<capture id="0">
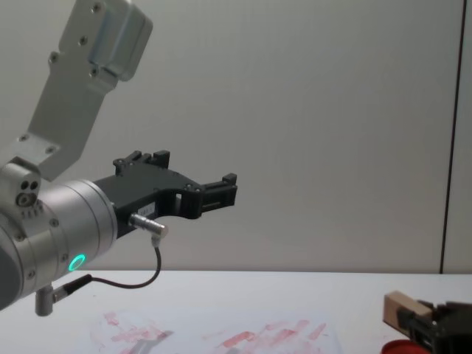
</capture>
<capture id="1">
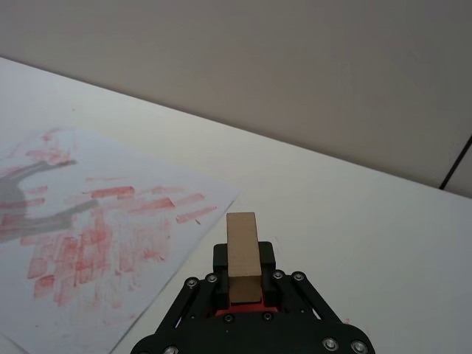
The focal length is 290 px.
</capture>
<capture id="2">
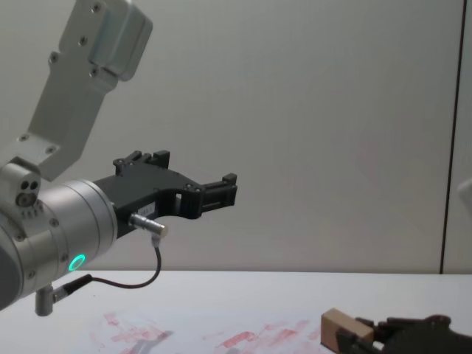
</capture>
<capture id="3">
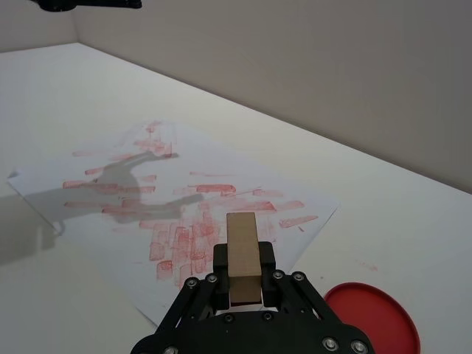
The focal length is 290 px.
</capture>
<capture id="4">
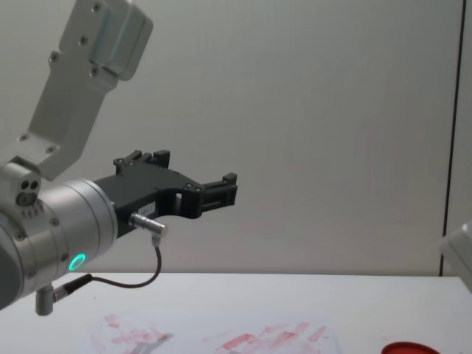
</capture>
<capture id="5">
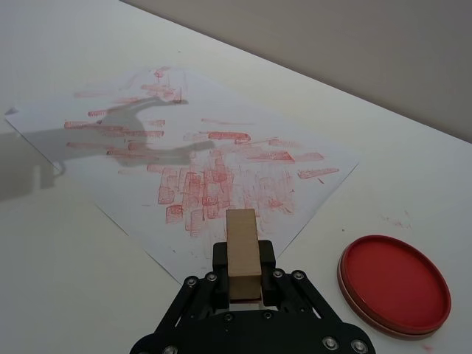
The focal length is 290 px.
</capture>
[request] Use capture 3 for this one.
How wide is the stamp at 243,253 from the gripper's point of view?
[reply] 1.7 cm
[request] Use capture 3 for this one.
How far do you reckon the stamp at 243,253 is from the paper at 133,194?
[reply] 18.2 cm
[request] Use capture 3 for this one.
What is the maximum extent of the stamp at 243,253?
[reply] 5.0 cm
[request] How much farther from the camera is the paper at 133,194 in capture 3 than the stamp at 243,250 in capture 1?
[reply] 14.2 cm
